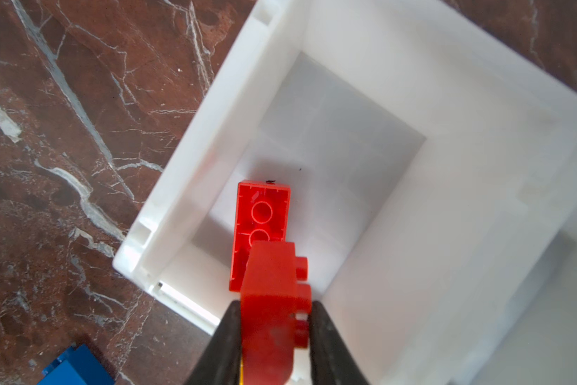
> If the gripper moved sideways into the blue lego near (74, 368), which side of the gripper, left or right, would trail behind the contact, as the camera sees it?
right
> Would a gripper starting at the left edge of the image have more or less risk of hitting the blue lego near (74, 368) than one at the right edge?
more
